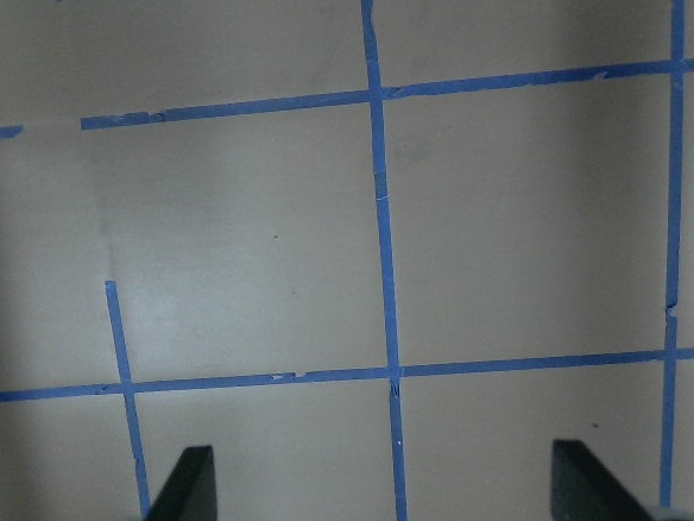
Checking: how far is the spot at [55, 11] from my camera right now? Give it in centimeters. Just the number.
44
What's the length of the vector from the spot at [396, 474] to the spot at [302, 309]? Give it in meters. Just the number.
0.18
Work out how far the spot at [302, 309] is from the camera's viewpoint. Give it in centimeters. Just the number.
49
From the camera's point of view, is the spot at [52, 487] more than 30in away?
nope
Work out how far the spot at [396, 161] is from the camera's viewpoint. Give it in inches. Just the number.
18
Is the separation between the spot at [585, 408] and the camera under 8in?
nope
